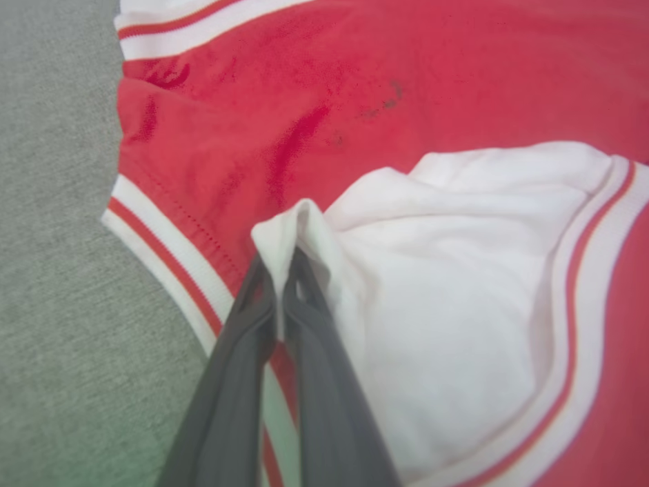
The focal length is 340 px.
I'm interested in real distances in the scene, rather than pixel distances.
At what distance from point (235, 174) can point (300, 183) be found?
0.078 feet

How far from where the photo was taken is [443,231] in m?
0.117

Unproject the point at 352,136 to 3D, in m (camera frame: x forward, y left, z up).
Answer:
(0.132, -0.011, 0.042)

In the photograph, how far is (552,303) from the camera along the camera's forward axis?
11.4cm

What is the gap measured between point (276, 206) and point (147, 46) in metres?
0.099

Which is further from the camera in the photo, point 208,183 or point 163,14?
point 163,14

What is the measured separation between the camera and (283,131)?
127 mm

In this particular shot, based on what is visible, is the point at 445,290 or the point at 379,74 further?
the point at 379,74

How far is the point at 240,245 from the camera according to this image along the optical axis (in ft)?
0.362

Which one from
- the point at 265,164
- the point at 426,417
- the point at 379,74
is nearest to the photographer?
the point at 426,417

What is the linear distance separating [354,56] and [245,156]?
0.234 ft

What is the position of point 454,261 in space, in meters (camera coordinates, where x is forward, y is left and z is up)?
(0.114, -0.043, -0.006)

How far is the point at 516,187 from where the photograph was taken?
0.419ft

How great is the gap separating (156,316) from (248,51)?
11.6 centimetres

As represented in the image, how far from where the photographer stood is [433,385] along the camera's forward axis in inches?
4.00

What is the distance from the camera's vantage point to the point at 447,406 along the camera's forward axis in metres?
0.101

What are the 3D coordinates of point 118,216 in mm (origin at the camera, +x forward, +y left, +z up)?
(112, 72, 10)

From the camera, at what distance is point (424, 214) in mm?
121

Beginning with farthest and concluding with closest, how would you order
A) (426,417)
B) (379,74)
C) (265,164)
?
(379,74) → (265,164) → (426,417)

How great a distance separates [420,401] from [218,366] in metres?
0.063

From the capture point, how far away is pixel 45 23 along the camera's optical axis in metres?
0.153

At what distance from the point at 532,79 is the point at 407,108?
0.065 m

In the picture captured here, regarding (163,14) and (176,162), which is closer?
(176,162)
